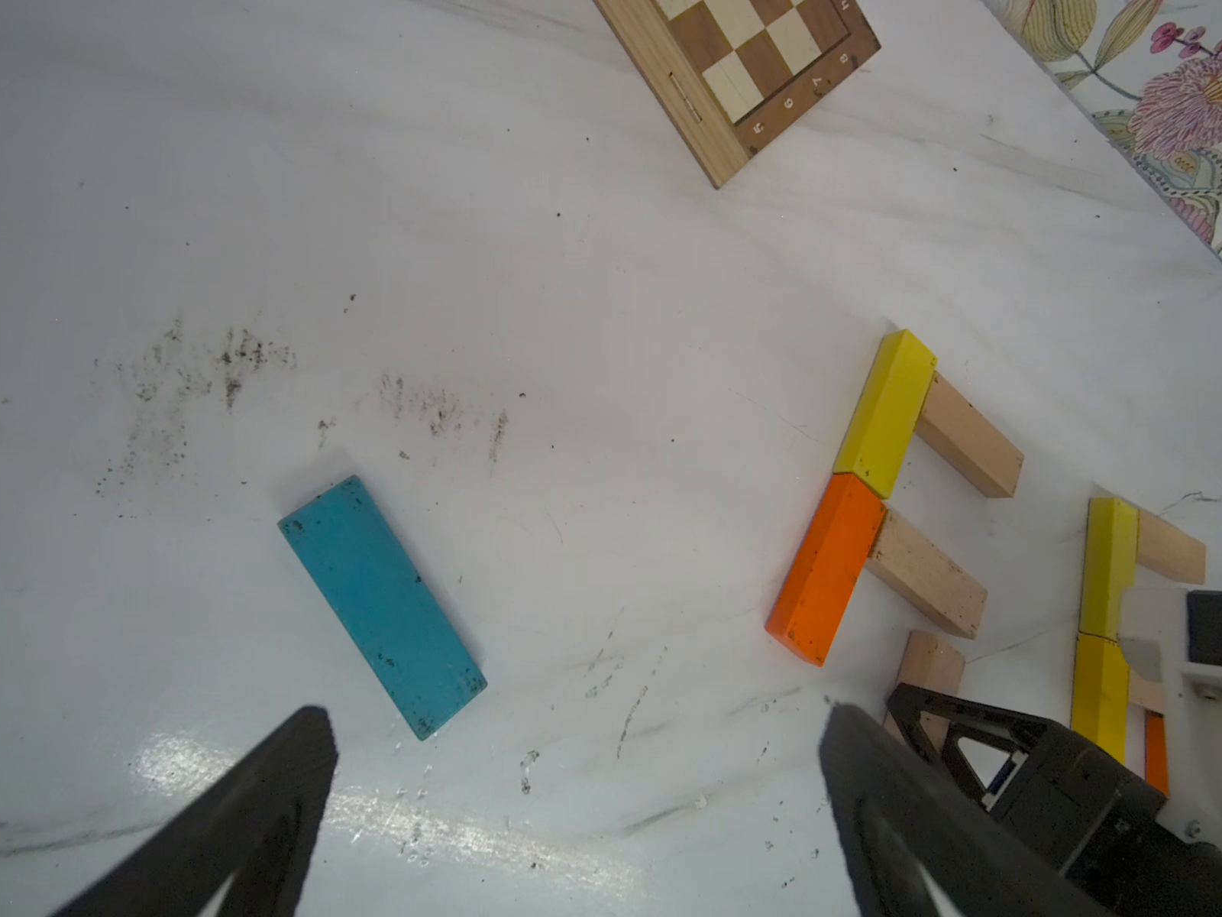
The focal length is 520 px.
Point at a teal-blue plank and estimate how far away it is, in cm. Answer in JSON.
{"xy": [381, 608], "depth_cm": 18.4}
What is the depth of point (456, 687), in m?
0.190
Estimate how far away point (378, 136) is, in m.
0.212
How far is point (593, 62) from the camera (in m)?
0.251
